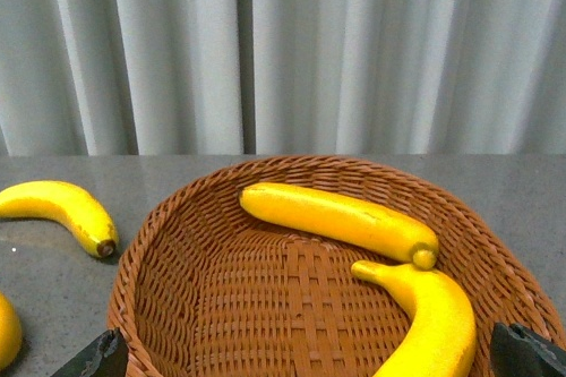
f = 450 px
Operator: Exceeds 2 inches in width: the long banana near (352,220)? (yes/no)
Robot: No.
Operator: Quick question, how long is the long banana near (352,220)? (Unit: inches) Digits only.
Robot: 7
Operator: Could you estimate how far the long banana near (352,220) is from the camera? (Unit: inches) Digits only.
Robot: 15
